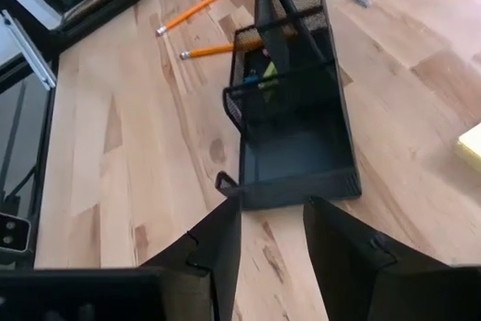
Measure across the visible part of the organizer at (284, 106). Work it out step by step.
Actual size ≈ 10.9 cm
Opposite edges: (223, 104), (341, 89)
Apparent size = sqrt((341 - 223)^2 + (104 - 89)^2) = 119 px
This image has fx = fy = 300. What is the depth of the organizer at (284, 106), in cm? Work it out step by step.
Depth = focal length * actual size / apparent size = 300 * 10.9 / 119 = 27.5 cm
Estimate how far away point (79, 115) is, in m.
0.465
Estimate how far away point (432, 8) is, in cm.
30.1
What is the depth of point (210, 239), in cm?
6.9
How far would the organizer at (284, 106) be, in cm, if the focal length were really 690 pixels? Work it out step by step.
Depth = focal length * actual size / apparent size = 690 * 10.9 / 119 = 63.2 cm
